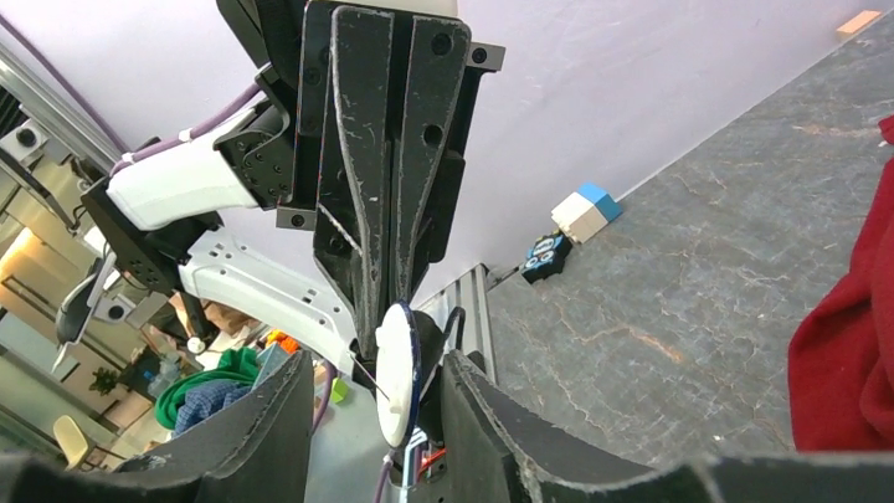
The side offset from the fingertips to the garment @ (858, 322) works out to 28.6 cm to the right.
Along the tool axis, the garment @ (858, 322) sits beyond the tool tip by 10.9 cm.
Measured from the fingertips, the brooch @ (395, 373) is 0.9 cm away.
